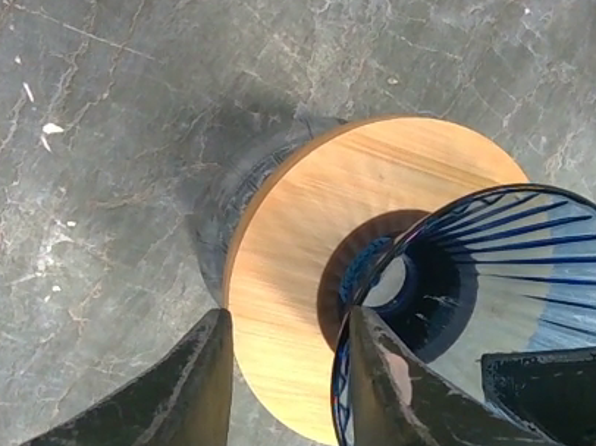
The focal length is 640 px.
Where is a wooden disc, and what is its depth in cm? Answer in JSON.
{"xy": [392, 165], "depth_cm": 20.6}
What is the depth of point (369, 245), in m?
0.206
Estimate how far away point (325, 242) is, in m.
0.205
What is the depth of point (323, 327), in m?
0.212
